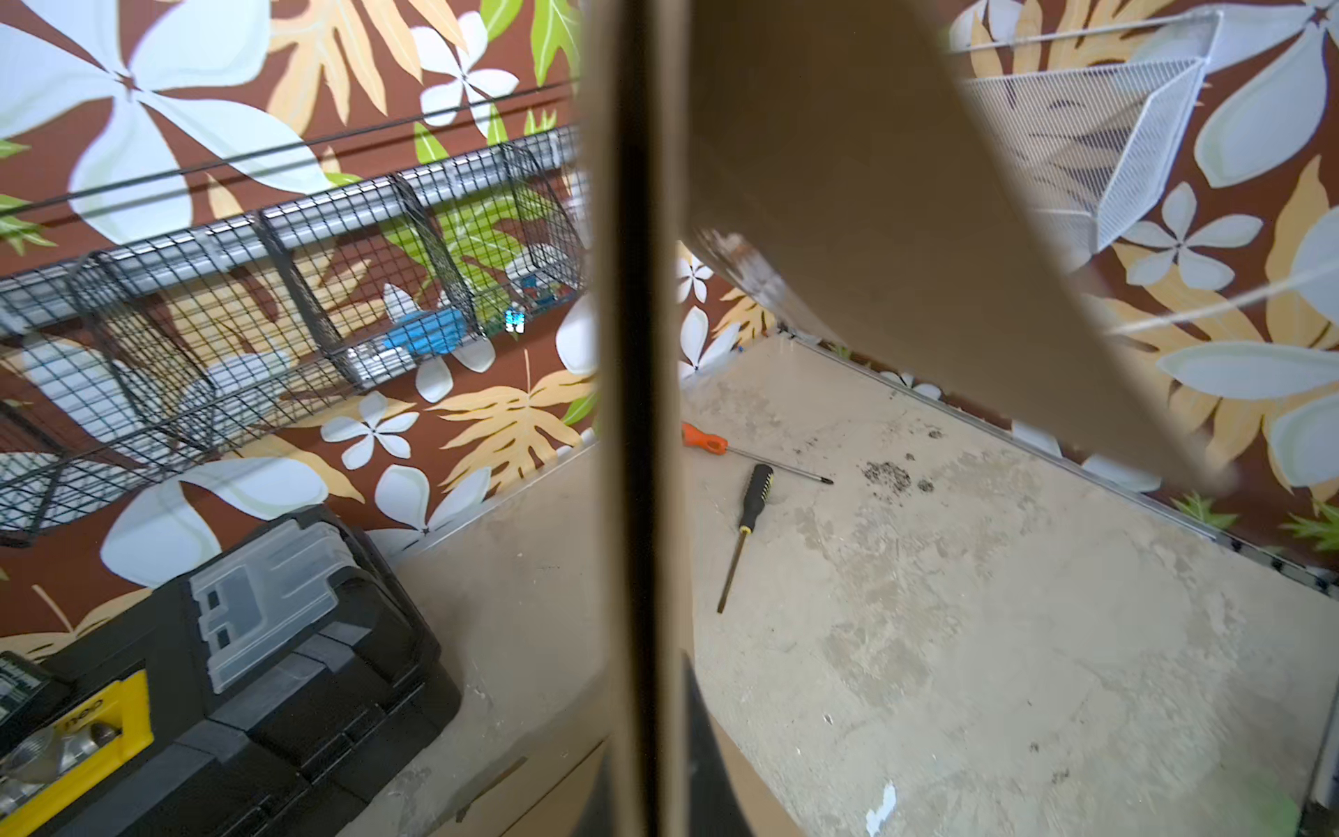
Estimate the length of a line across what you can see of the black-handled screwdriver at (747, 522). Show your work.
Physical span: about 18.5 cm
Edges: (719, 613), (765, 465)
Apparent span = sqrt((765 - 719)^2 + (613 - 465)^2) = 155 px
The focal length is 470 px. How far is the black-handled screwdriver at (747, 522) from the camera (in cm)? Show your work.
Distance = focal length * physical span / apparent span = 470 * 18.5 / 155 = 56.1 cm
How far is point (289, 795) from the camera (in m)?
0.34
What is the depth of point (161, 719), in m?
0.31
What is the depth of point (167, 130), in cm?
36.5
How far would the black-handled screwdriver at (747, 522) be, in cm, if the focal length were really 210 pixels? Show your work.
Distance = focal length * physical span / apparent span = 210 * 18.5 / 155 = 25.1 cm
